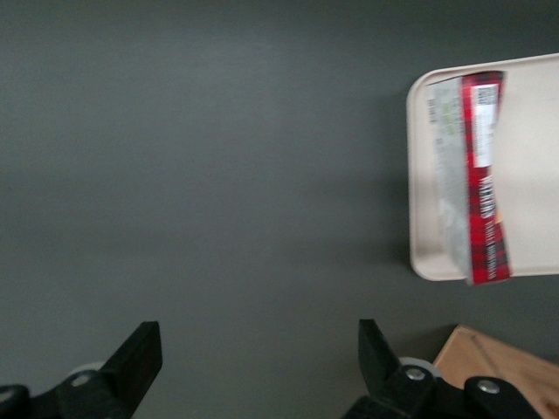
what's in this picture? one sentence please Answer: a pale tray holding a red and white package sits on a dark grey surface, with a piece of wood and two black gripper fingers near the bottom edge.
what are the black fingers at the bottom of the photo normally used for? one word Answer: gripping
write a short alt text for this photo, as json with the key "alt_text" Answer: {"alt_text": "a red and white package on a pale tray, on a dark grey surface, with black gripper fingers at the bottom"}
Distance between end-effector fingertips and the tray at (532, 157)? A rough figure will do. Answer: 416mm
